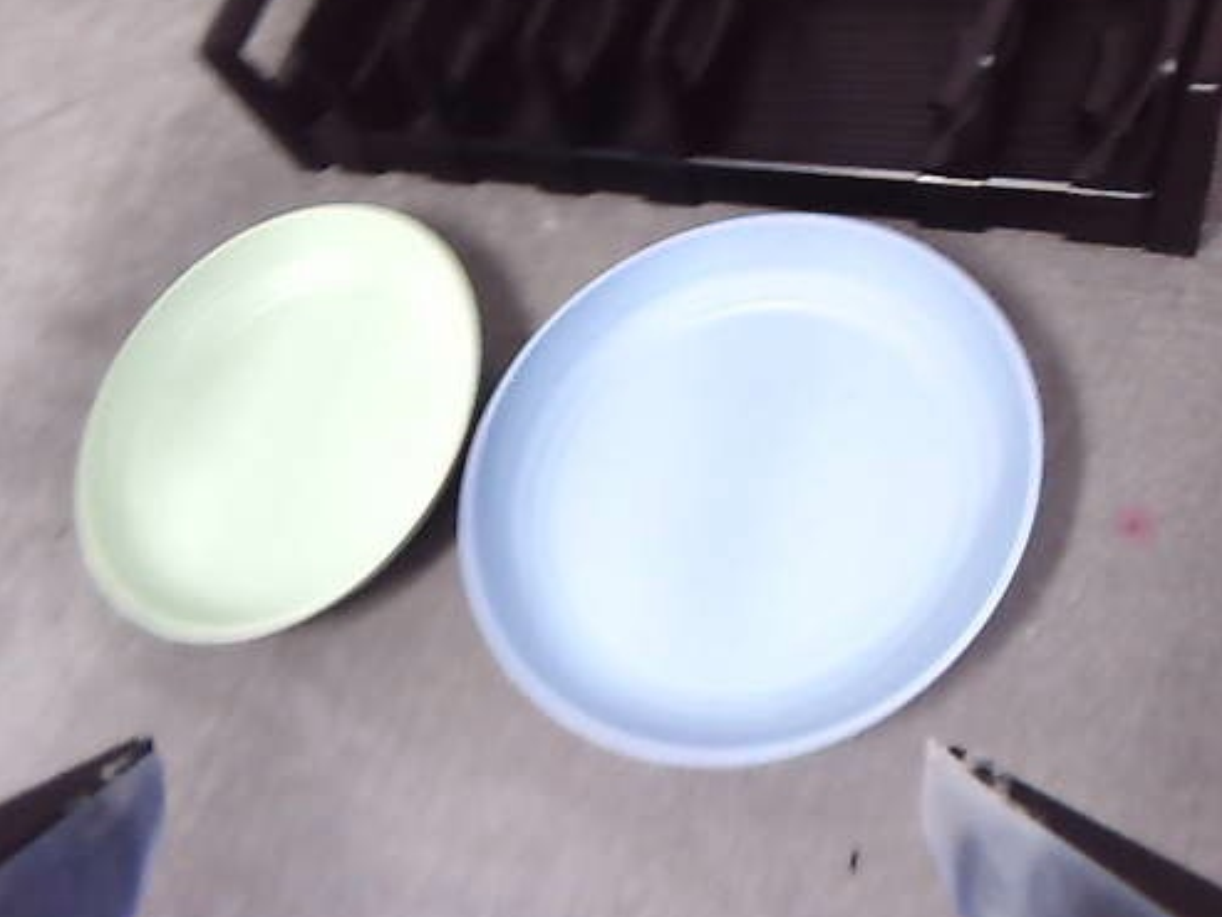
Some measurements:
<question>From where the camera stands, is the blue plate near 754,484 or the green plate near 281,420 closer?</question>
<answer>the blue plate</answer>
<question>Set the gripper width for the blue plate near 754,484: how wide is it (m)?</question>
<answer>approximately 0.20 m</answer>
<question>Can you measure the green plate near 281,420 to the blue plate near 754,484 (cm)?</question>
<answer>approximately 22 cm</answer>
